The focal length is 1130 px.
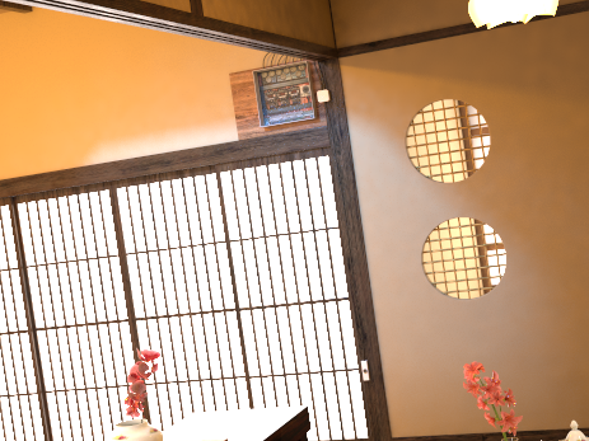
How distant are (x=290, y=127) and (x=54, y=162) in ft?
4.74

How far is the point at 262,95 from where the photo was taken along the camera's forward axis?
602 cm

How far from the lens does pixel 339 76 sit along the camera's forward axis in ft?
19.4

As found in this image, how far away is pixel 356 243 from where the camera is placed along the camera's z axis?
594 centimetres

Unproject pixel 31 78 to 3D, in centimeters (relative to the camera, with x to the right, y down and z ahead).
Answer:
(-153, -83, 645)

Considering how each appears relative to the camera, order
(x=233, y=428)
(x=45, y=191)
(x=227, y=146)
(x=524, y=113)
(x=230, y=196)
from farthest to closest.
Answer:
(x=230, y=196) → (x=45, y=191) → (x=227, y=146) → (x=524, y=113) → (x=233, y=428)

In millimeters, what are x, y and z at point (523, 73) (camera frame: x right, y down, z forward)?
(1105, -716, 5637)

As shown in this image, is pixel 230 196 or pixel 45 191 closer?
pixel 45 191

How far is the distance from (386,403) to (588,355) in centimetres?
104

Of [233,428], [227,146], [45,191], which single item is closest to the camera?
[233,428]

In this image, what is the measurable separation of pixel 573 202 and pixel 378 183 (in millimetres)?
958

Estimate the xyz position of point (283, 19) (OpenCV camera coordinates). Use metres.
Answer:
(-0.05, -0.90, 5.09)

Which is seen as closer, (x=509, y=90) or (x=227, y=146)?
(x=509, y=90)

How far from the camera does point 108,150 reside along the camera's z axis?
633 centimetres

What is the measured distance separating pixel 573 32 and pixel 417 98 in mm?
794

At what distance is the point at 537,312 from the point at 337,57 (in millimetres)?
1631

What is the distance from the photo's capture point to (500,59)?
5663mm

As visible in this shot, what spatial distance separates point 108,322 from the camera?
6470 millimetres

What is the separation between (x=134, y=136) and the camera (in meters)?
6.28

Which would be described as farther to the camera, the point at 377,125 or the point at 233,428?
the point at 377,125

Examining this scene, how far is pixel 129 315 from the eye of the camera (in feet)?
21.1

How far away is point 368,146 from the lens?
19.3 feet

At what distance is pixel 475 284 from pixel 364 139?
13.0 ft
